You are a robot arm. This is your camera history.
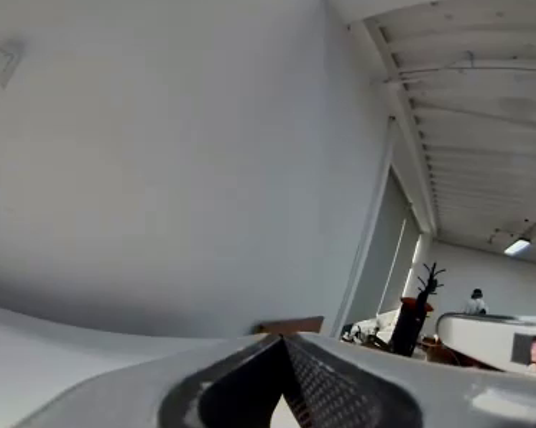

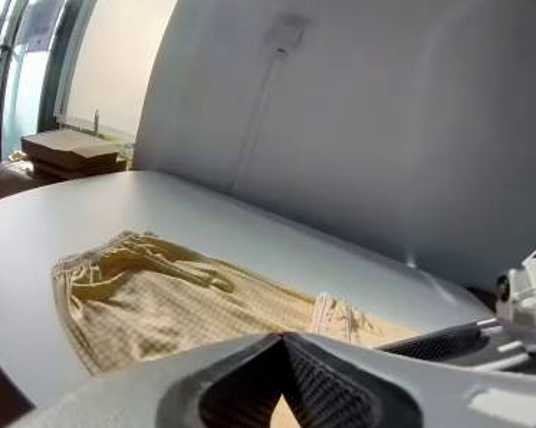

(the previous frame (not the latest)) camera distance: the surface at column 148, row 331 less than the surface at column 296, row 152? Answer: Yes.
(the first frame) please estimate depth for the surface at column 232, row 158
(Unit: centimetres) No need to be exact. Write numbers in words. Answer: Seventy centimetres.
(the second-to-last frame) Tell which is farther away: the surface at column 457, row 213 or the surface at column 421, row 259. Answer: The surface at column 421, row 259.
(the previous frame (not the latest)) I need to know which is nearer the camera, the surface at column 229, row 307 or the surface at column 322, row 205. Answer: The surface at column 229, row 307.
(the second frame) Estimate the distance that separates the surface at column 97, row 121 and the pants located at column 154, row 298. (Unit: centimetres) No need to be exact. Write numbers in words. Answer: One hundred ten centimetres.
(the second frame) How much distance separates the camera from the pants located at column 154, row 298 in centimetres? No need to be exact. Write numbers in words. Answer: Twenty centimetres.
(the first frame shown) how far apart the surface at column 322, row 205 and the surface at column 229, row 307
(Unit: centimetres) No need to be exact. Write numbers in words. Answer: Sixty-six centimetres.
